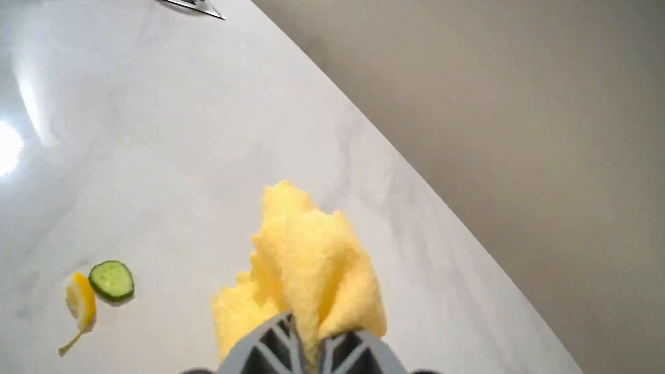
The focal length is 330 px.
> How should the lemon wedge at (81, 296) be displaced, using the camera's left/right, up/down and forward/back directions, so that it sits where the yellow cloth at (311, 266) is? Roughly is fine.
Right by 14 centimetres, up by 3 centimetres, back by 9 centimetres.
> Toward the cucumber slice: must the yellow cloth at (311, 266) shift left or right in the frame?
Left.
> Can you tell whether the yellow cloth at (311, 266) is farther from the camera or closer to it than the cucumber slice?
Closer.
